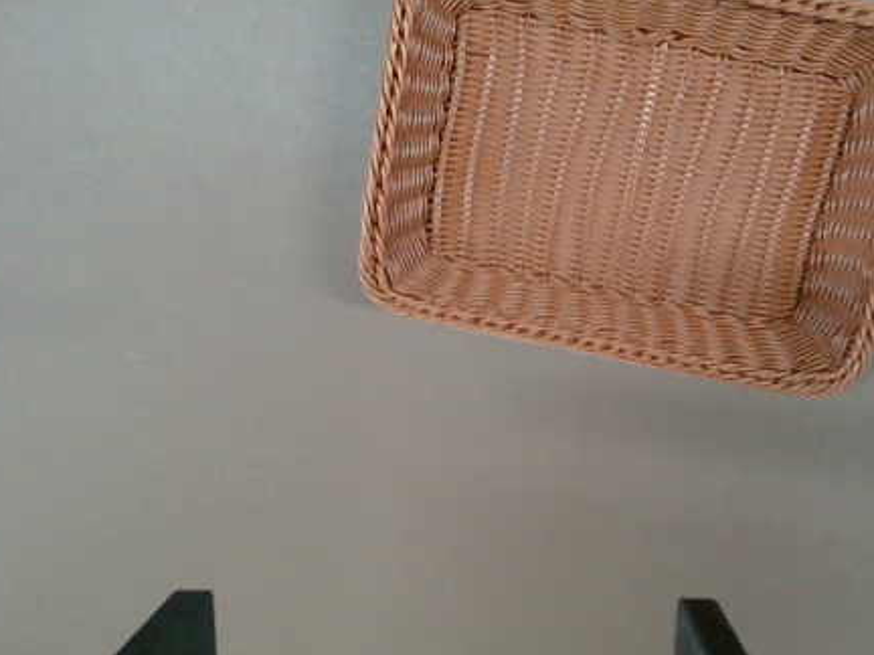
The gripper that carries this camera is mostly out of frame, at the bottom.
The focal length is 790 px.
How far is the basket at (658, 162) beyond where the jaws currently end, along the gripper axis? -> ~40.0 cm
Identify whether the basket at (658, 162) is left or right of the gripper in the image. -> right
